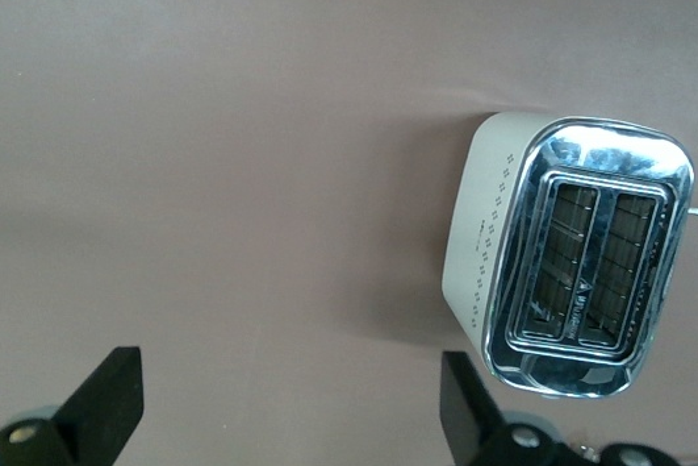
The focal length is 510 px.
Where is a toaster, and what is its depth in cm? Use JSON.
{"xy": [569, 216], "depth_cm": 44.9}
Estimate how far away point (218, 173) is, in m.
0.599
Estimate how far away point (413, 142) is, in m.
0.598
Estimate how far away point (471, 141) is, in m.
0.599
